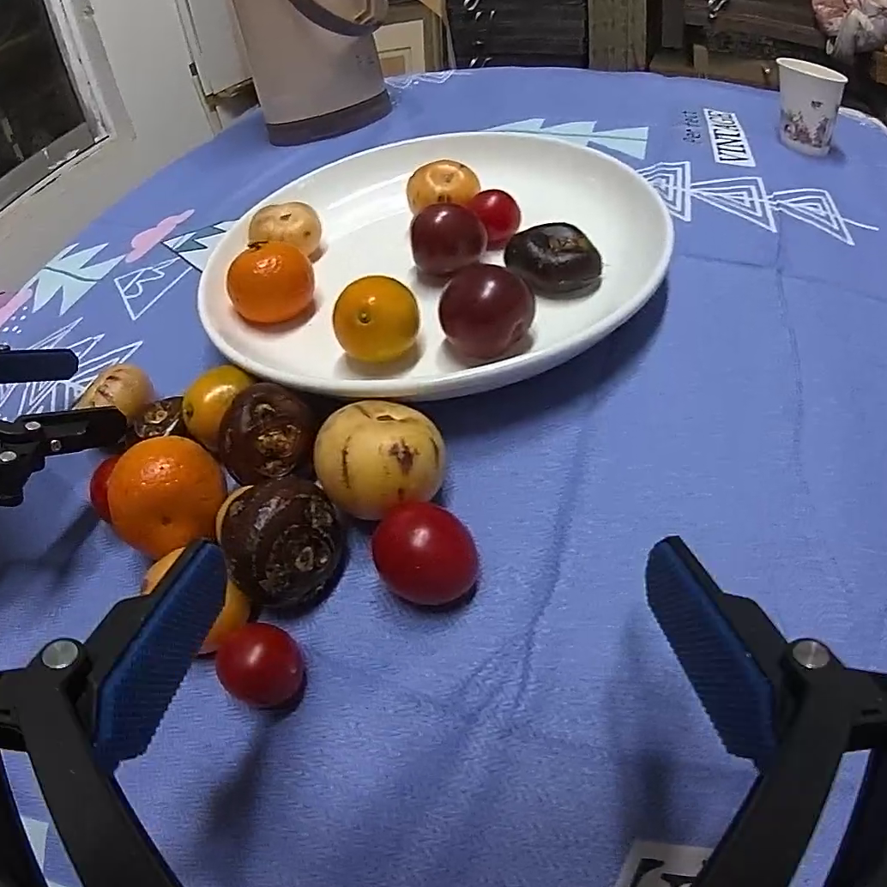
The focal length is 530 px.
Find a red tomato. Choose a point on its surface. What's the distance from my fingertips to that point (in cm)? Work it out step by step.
Where the fingertips would meet: pixel (439, 543), depth ≈ 12.9 cm
Red tomato: pixel (424, 552), depth ≈ 14.7 cm
Ahead = object depth - fingertip depth = 14.7 - 12.9 = 1.8 cm
Right of the fingertips ≈ -0.4 cm
Down from the fingertips ≈ 0.8 cm
Straight-line distance = √(ahead² + right² + down²) = √(1.8² + (-0.4)² + 0.8²) = 2.0 cm
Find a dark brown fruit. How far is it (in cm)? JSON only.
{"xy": [282, 542], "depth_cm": 15.0}
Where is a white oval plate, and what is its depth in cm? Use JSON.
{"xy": [615, 195], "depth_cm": 28.3}
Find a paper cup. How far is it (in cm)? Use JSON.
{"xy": [810, 106], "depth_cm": 32.8}
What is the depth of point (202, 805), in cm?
11.6
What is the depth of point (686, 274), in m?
0.26
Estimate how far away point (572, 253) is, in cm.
23.8
